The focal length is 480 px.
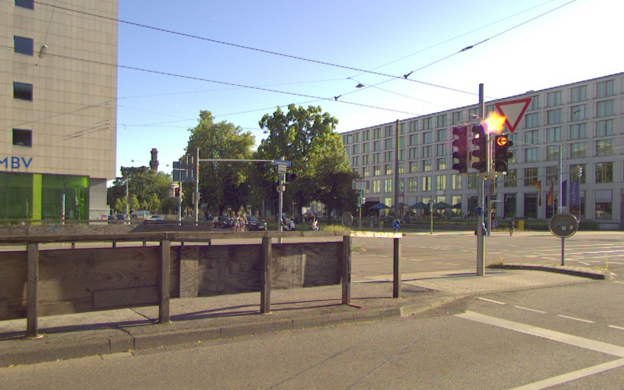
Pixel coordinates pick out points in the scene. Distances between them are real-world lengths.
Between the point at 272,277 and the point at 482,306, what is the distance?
139 inches

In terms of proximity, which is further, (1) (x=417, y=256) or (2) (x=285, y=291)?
(1) (x=417, y=256)

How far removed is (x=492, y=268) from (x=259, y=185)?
2405 inches

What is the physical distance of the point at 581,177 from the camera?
8205 cm

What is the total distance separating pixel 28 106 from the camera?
34144mm

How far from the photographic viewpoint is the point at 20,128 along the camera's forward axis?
36.8 meters

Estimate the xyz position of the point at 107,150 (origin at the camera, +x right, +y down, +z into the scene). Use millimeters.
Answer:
(-16573, -3506, 37447)

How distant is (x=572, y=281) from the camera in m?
10.9

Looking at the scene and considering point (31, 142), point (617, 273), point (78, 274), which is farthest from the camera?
point (31, 142)

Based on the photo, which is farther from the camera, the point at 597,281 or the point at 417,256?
the point at 417,256

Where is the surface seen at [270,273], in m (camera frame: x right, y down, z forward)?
(-0.58, 1.03, 6.54)

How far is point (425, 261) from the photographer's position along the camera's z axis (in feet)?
48.7

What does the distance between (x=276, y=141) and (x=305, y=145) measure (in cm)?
466

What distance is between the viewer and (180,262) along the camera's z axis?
5733 mm

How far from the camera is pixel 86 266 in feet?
16.7

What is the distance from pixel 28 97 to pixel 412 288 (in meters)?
35.2

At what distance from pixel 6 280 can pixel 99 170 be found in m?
35.4

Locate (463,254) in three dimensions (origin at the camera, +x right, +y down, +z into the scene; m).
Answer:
(5.34, 2.05, 17.74)

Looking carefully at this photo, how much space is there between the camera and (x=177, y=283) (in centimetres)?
570

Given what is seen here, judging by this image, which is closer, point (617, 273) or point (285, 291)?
point (285, 291)

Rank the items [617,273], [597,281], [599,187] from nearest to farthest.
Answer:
[597,281] < [617,273] < [599,187]

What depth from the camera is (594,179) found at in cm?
8052

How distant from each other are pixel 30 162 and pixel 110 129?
6536mm
